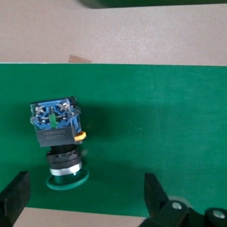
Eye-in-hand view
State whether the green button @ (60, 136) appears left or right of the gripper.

left

